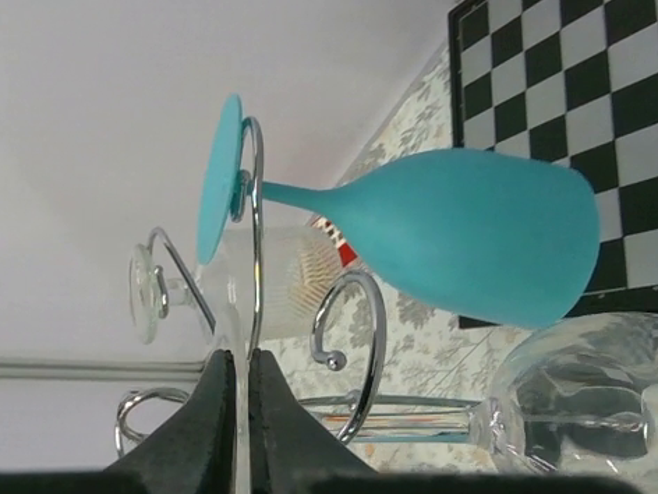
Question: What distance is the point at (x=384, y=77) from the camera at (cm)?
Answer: The camera is 70.5 centimetres from the point at (x=384, y=77).

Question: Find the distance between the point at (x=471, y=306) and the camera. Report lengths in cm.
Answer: Depth: 28.9 centimetres.

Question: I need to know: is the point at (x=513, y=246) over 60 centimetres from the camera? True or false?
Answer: false

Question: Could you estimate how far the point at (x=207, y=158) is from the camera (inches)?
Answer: It's about 28.5 inches away.

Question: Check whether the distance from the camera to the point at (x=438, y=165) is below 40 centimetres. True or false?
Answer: true

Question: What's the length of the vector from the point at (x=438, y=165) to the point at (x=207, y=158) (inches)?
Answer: 19.4 inches

